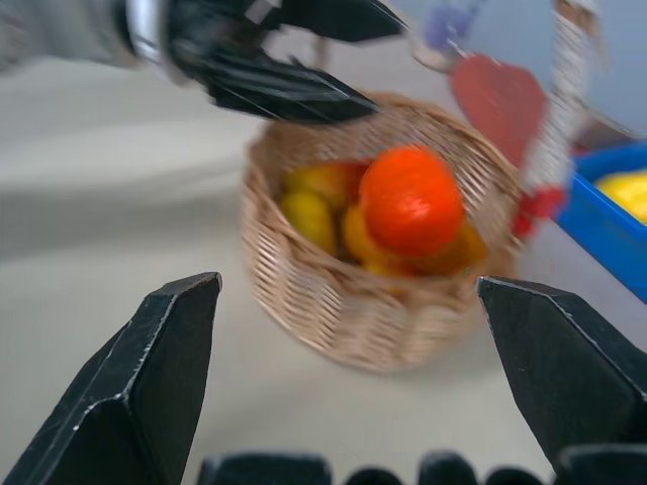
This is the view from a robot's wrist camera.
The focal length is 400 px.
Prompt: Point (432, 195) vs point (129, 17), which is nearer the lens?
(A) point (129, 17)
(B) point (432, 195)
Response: A

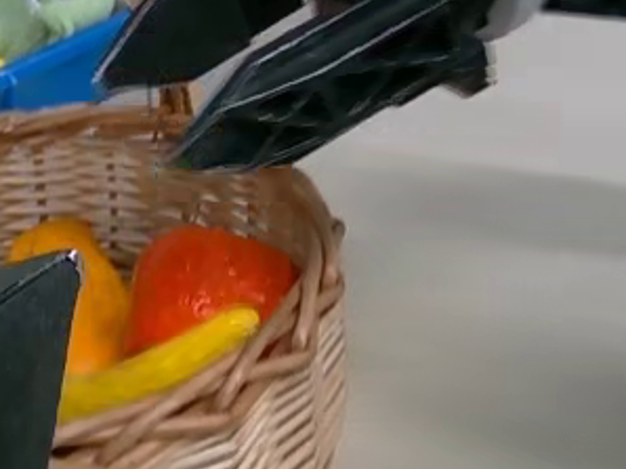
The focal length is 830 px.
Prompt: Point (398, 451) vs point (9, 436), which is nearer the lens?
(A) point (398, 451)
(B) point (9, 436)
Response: B

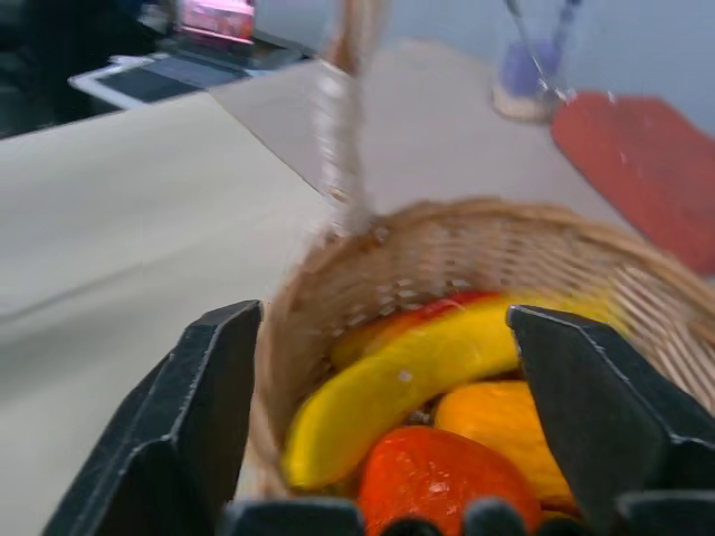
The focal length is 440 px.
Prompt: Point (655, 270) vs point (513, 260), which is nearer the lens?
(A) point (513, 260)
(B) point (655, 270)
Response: B

